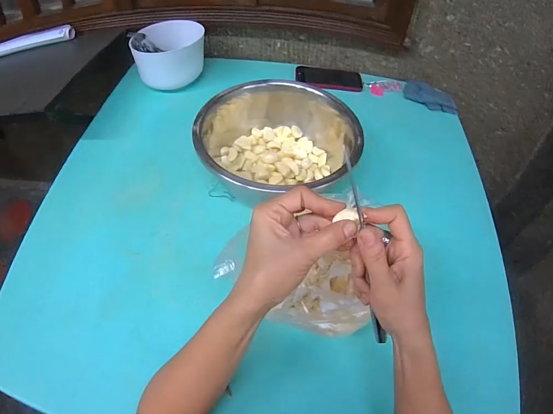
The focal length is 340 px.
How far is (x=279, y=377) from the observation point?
0.40 metres

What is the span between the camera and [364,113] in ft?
2.53

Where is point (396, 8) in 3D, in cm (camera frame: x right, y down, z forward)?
(28.5, -46.8, 64.9)

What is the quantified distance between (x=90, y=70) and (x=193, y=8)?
0.30 metres

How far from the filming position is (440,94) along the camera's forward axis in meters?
0.77

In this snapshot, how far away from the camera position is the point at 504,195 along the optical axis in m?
1.08

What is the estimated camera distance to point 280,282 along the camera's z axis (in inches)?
10.67

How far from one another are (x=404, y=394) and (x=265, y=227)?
0.22m

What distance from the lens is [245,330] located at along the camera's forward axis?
0.929ft

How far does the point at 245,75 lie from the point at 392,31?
15.12 inches

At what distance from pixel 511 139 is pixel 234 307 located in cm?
108.5

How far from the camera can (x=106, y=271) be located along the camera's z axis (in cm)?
46.4

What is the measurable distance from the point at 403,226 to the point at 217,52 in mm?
786

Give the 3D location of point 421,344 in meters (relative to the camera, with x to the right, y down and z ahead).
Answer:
(0.136, 0.125, 0.270)

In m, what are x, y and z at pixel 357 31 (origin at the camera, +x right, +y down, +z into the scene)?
(0.205, -0.441, 0.743)

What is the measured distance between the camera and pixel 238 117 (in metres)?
0.51

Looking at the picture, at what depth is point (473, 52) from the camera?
72.6 cm
